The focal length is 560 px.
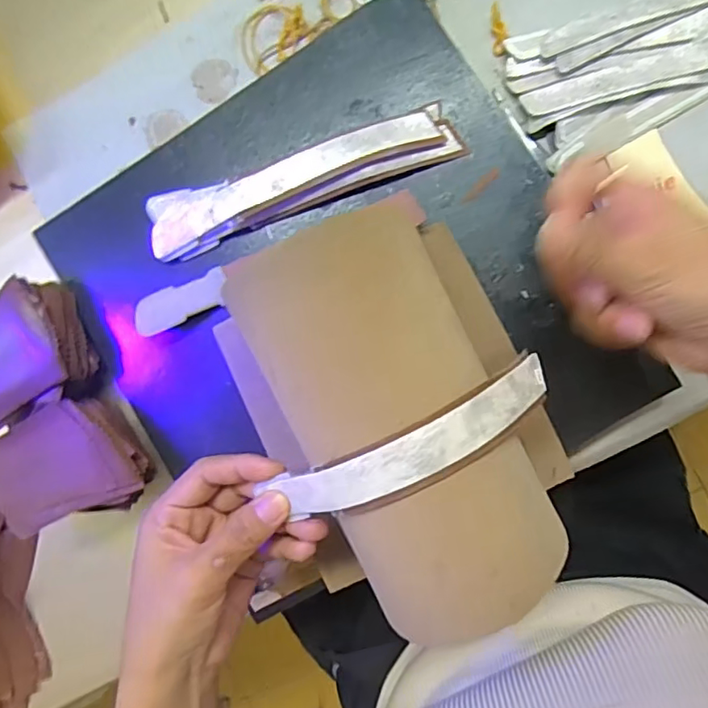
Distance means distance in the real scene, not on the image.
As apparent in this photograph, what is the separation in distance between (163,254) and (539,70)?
266 mm

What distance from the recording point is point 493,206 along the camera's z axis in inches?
13.68

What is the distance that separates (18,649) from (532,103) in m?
0.518

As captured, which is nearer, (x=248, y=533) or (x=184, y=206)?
(x=248, y=533)

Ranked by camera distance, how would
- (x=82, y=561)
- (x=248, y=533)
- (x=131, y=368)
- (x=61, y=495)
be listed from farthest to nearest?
(x=82, y=561) → (x=131, y=368) → (x=61, y=495) → (x=248, y=533)

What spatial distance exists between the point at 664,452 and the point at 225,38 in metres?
0.526

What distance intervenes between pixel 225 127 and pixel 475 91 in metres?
0.160

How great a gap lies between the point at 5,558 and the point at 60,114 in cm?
32.0

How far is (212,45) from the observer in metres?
0.388

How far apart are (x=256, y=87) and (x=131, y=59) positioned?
0.348 feet

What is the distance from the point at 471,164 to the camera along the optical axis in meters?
0.349

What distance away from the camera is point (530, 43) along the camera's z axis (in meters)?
0.355

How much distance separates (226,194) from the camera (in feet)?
1.147

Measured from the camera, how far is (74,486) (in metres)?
0.341

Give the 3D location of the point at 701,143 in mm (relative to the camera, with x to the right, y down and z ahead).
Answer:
(218, -132, 353)

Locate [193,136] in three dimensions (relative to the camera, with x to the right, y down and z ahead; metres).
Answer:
(-0.106, -0.143, 0.369)

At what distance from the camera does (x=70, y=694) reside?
1.392ft

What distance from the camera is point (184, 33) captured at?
0.391 m

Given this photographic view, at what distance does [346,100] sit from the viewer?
355mm

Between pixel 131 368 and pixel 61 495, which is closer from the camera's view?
pixel 61 495

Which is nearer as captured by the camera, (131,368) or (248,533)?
(248,533)

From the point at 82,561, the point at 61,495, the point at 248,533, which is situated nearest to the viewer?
the point at 248,533

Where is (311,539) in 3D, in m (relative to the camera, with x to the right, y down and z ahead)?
(-0.021, 0.092, 0.278)
